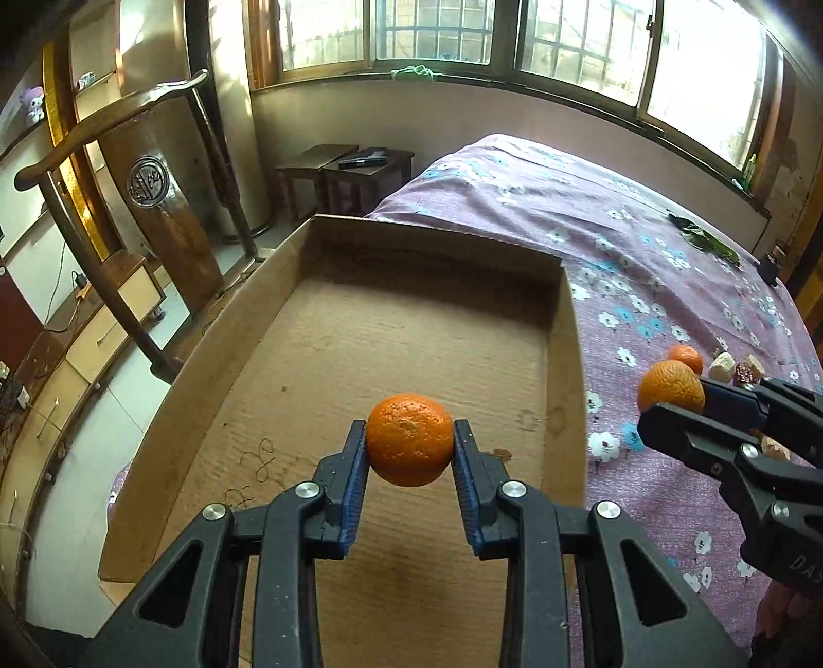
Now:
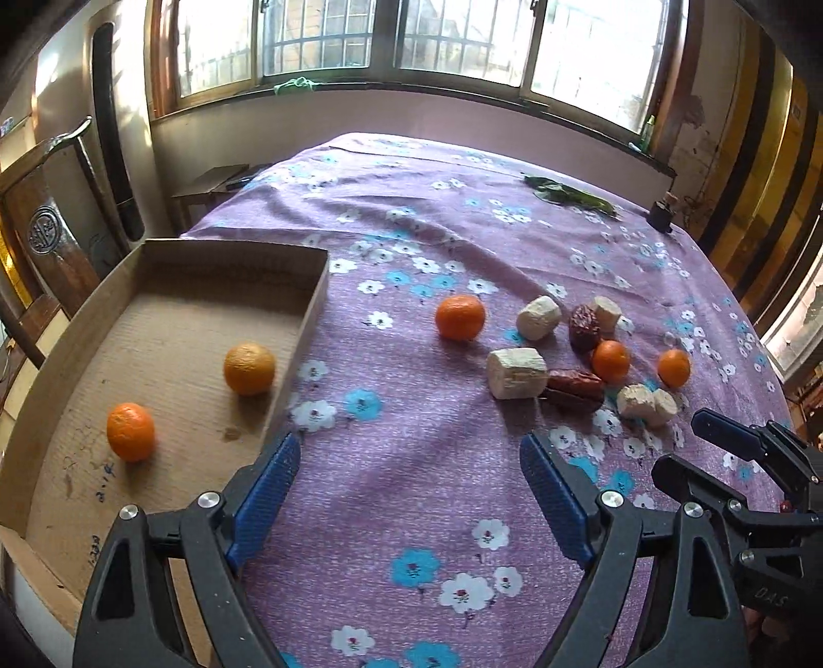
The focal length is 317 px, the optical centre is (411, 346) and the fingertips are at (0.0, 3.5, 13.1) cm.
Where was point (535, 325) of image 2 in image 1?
[724, 378]
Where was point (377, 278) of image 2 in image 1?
[610, 312]
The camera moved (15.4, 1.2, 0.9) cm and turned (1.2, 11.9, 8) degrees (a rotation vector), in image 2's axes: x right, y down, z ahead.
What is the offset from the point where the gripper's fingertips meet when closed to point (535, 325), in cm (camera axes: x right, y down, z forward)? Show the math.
In image 1: (724, 378)
Lens distortion: too large to triangulate
Estimated depth ≈ 23.1 cm
Right of the camera ≈ 9.6 cm
Down from the camera ≈ -1.7 cm
From the fingertips = (right, down, depth) - fingertips = (9.6, -1.7, 23.1) - (0.0, 3.5, 13.1) = (9.6, -5.2, 10.0) cm
Between the fingers? no
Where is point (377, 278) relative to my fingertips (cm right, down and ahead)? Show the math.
In image 1: (610, 312)
Lens distortion: too large to triangulate
Estimated depth ≈ 27.4 cm
Right of the camera = (x - centre x) * depth / focal length = (377 - 411) * 27.4 / 317 = -2.9 cm
Down from the camera = (y - centre y) * depth / focal length = (278 - 346) * 27.4 / 317 = -5.9 cm
From the fingertips = (right, down, depth) - fingertips = (-2.9, -5.9, 27.4) - (0.0, 3.5, 13.1) = (-2.9, -9.4, 14.3) cm
Between the fingers? no
